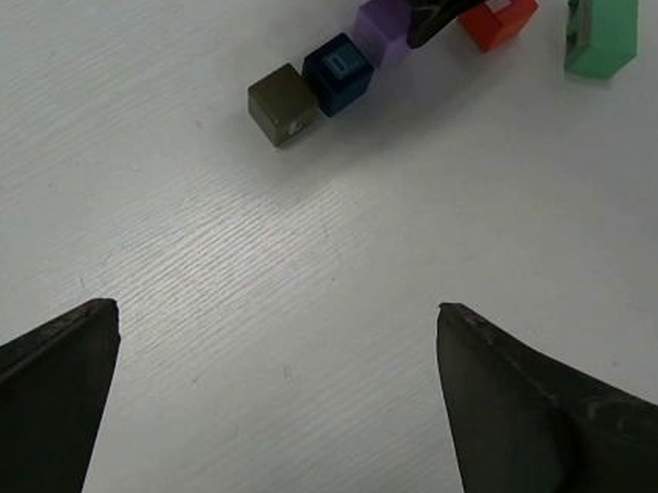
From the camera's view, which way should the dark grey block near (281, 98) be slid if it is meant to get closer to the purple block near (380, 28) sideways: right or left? right
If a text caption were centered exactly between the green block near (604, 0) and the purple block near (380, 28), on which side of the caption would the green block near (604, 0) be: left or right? right
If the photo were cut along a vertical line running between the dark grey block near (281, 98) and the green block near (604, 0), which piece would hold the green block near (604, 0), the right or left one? right
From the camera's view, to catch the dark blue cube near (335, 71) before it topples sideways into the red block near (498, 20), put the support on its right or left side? right
